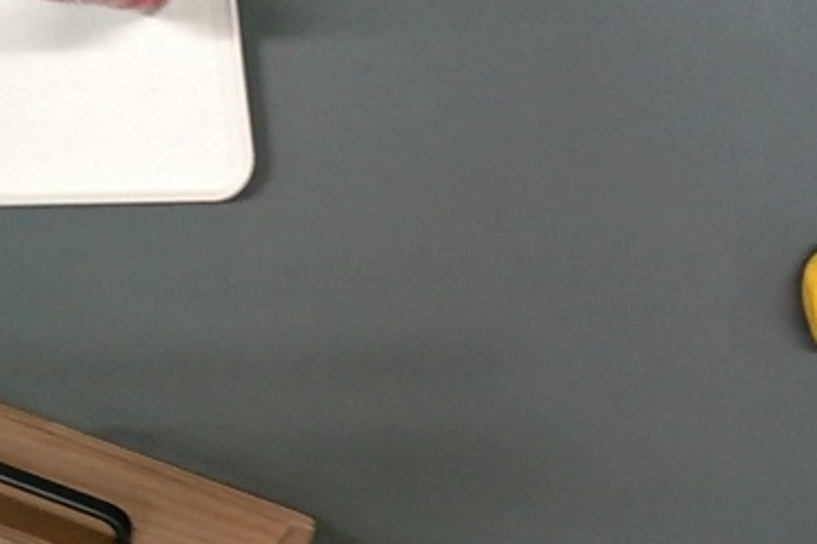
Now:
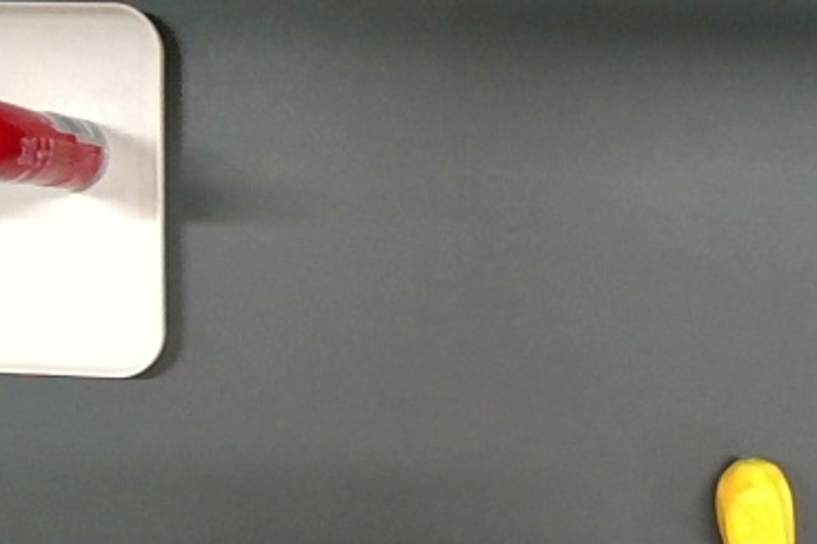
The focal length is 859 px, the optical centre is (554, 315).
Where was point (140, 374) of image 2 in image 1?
[235, 196]
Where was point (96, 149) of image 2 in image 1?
out of view
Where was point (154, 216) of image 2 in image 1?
[230, 35]
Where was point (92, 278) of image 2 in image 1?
[175, 104]
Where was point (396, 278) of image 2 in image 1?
[478, 84]
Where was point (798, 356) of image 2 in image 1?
out of view
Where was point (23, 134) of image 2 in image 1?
out of view
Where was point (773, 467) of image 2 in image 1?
out of view
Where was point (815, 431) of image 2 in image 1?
out of view
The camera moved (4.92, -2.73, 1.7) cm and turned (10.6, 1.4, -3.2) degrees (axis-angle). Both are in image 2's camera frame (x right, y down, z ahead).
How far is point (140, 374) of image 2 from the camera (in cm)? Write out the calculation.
In image 1: (235, 196)
Lens distortion: small
With the camera's turn undone = (235, 196) rotated by (-10.6, -1.4, 3.2) degrees = (217, 337)
Disparity in x = 217 - 140 = 77 px
Pixels from centre = 217 - 554 = -337 px
Depth = (focal length · move right - pixels from centre · move ahead) / disparity = (859 · 4.92 - (-337) · 1.7) / 77 = (4226.28 - (-572.9)) / 77 = 4799.18 / 77 = 62.3 cm
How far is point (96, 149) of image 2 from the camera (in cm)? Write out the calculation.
In image 1: out of view, so can't triangulate
Depth by eye ≈ 59.9 cm
